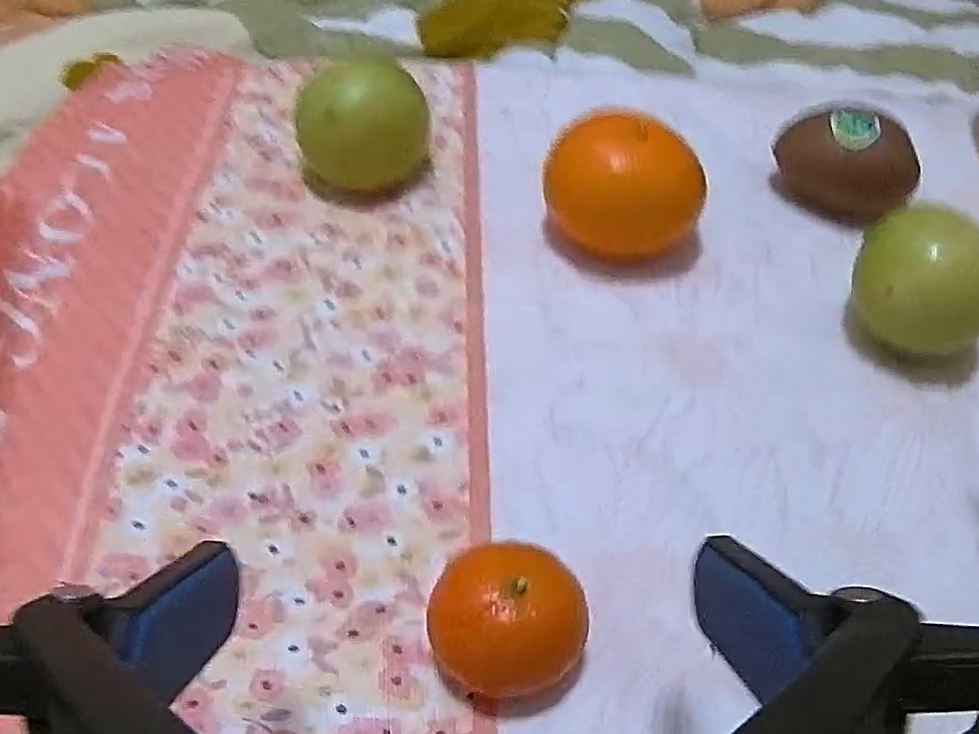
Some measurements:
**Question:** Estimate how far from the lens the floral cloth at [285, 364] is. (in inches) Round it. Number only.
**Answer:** 10

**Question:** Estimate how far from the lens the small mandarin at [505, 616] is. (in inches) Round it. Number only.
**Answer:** 7

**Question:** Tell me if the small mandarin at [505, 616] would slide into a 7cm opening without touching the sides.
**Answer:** Yes

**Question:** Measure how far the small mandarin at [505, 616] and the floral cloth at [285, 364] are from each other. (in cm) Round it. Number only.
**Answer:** 12

